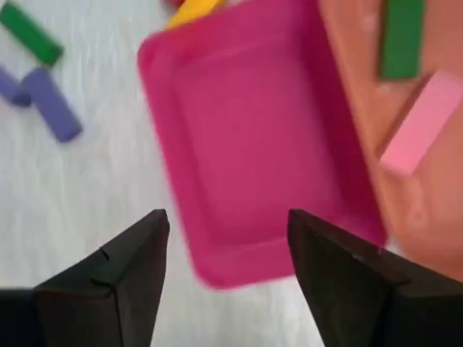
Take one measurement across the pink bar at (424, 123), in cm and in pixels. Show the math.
Real size ≈ 2.5 cm
Opposite edges: (408, 113), (439, 133)
Size in pixels = √((439 − 408)² + (133 − 113)²) = 37 px
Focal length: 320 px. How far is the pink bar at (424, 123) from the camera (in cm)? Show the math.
Distance = focal length × real size / size in pixels = 320 × 2.5 / 37 = 21.6 cm
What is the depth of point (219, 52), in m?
0.270
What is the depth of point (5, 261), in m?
0.343
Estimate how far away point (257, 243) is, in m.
0.277
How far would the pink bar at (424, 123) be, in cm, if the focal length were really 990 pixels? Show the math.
Distance = focal length × real size / size in pixels = 990 × 2.5 / 37 = 66.9 cm
